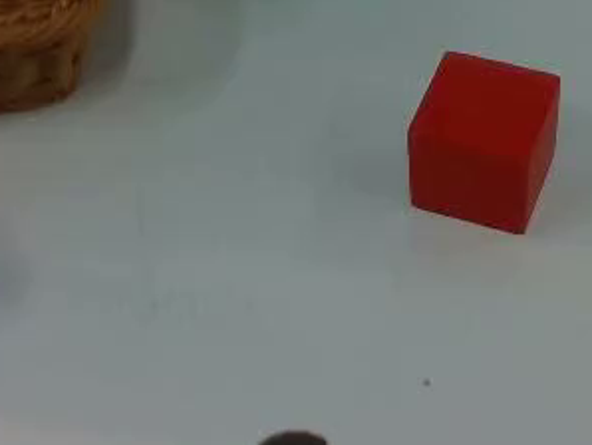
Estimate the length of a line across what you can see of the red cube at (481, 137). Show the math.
Physical size ≈ 6.4 cm
Edges: (462, 217), (500, 63)
Size in pixels = sqrt((500 - 462)^2 + (217 - 63)^2) = 159 px
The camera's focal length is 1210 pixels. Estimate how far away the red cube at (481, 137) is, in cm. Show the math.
Distance from the camera = focal length * physical size / size in pixels = 1210 * 6.4 / 159 = 48.7 cm
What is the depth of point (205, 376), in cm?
45.0
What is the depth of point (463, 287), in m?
0.47
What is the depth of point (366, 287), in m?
0.47
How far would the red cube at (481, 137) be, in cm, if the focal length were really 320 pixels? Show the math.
Distance from the camera = focal length * physical size / size in pixels = 320 * 6.4 / 159 = 12.9 cm
